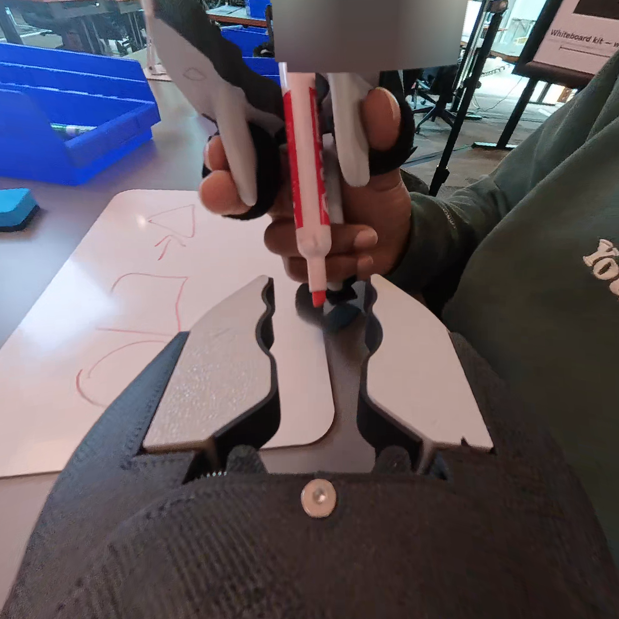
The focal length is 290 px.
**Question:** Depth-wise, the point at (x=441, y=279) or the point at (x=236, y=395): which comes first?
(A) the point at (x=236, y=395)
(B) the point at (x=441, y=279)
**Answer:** A

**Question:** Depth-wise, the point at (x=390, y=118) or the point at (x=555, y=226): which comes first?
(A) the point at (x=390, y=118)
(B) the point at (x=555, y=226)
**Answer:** A

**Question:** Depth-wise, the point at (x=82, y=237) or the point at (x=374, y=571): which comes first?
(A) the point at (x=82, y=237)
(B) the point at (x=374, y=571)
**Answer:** B

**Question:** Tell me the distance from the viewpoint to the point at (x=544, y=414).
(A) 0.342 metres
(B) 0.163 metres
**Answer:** B

